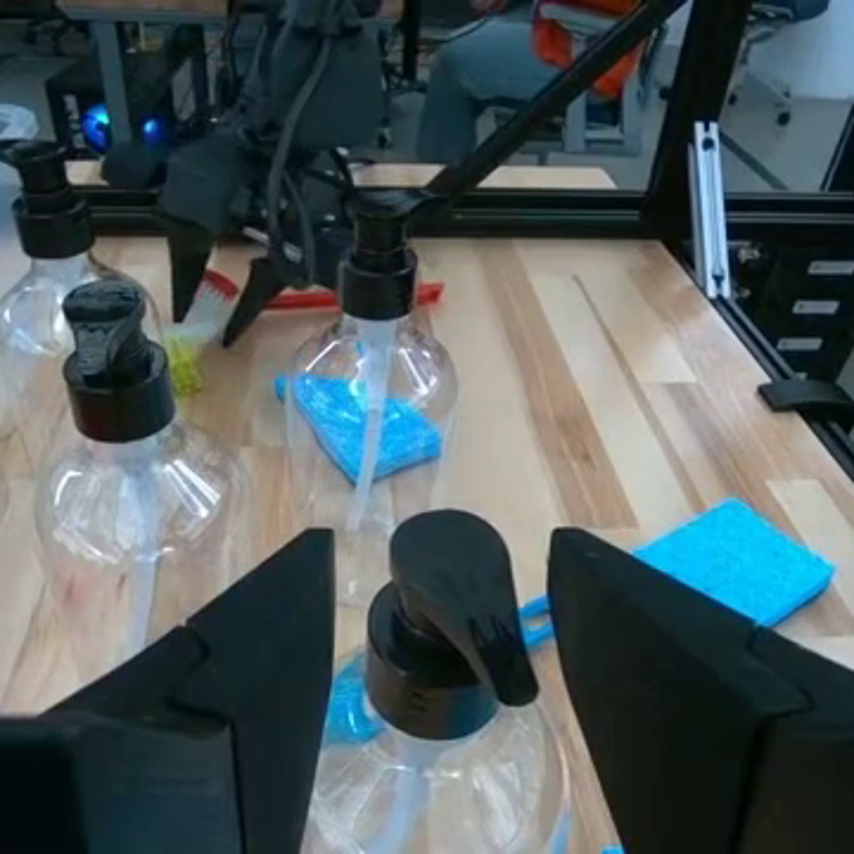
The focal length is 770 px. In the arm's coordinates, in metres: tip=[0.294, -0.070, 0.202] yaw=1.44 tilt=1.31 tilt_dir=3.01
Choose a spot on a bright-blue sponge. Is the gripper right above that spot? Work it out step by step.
Bright-blue sponge: pixel (729, 553)
Where the gripper would land: (445, 614)
Error right in the picture: about 0.163 m
Error up in the picture: about 0.199 m
Picture right, in the arm's axes = (cos(yaw), sin(yaw)) = (cos(1.44), sin(1.44)) = (0.130, 0.991)
Picture up, in the arm's axes = (-sin(yaw), cos(yaw)) = (-0.991, 0.130)
Move = error right * picture right + error up * picture up = 0.163 * (0.130, 0.991) + 0.199 * (-0.991, 0.130) = (-0.176, 0.187) m
Goal = tip + move = (0.294, -0.070) + (-0.176, 0.187) = (0.118, 0.117) m
Length of the move = sqrt((-0.176)^2 + 0.187^2) = 0.257 m
Lined up (within 0.02 m)? 0.257 >= 0.02, so no
